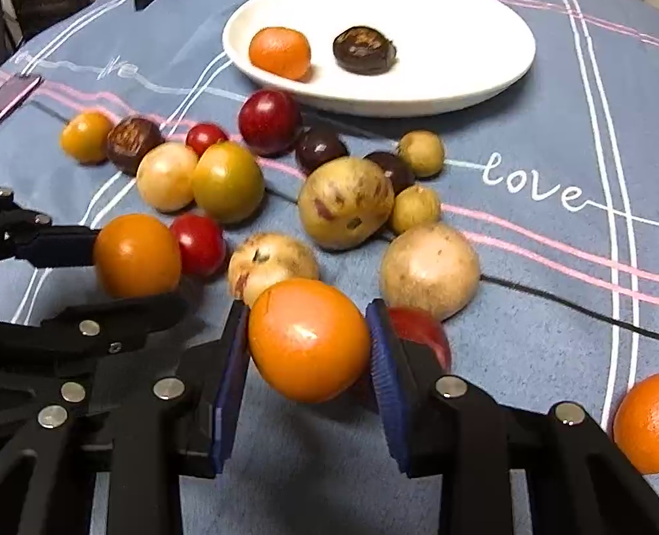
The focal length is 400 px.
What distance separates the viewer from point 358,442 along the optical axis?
0.150 metres

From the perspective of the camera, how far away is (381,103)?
0.214 metres

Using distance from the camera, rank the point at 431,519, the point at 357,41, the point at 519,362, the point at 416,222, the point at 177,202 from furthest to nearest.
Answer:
the point at 357,41, the point at 177,202, the point at 416,222, the point at 519,362, the point at 431,519

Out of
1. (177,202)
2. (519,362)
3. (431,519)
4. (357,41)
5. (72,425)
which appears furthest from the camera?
(357,41)

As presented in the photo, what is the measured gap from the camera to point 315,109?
262 mm

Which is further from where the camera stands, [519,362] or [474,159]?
[474,159]

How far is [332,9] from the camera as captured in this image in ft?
1.105

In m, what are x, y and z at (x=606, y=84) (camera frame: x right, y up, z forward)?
(0.237, 0.142, 0.253)

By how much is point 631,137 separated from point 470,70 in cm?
13.7

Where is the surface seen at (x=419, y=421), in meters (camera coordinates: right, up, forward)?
(0.018, -0.032, 0.076)

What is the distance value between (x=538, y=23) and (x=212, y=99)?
321 millimetres

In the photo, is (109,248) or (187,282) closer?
(109,248)

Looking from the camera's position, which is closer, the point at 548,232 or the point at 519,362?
the point at 519,362

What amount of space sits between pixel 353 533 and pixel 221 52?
0.356m

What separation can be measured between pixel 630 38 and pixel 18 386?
530mm

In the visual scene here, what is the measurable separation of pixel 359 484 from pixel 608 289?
151mm

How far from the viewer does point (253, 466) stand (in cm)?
14.6

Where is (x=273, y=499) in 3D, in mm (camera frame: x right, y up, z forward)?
(-20, -92, 138)

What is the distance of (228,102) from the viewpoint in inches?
10.61

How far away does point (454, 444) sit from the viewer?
0.229 ft

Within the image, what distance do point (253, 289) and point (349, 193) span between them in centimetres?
5.7

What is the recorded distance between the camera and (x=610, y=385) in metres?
0.149

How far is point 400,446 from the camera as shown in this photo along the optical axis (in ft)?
0.249
